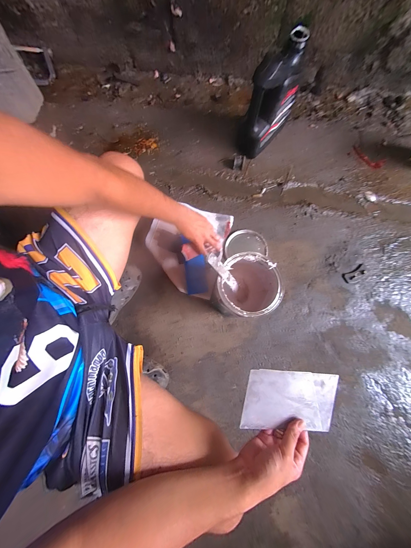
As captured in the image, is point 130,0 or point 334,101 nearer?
point 130,0

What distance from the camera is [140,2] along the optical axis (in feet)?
2.252

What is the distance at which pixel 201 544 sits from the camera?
22.11 inches

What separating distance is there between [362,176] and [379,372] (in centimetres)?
68.4

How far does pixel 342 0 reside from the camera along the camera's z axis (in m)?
0.613

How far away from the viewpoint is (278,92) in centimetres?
57.2

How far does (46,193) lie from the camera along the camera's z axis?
0.754 ft

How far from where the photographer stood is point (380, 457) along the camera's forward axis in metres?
0.581

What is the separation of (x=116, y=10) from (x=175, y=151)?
0.514 m

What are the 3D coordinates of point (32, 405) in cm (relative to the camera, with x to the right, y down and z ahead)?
(-19.4, 14.8, 22.3)

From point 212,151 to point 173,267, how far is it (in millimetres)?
489

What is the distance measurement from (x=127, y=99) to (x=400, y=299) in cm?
132.4

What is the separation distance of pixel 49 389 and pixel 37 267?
244mm

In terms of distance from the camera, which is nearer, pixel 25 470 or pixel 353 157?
pixel 25 470

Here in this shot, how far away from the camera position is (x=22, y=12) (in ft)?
2.506

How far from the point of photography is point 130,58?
0.855 m

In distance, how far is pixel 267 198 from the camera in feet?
2.458

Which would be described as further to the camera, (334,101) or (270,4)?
(334,101)

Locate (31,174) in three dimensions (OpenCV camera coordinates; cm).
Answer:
(-18.3, -10.5, 20.9)

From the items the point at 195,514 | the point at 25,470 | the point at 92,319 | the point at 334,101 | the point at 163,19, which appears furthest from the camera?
the point at 334,101

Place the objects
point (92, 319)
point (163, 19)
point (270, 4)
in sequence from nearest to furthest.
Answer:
1. point (92, 319)
2. point (270, 4)
3. point (163, 19)

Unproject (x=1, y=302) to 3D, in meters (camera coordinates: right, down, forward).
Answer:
(-0.230, 0.032, 0.223)

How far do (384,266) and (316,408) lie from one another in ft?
1.942
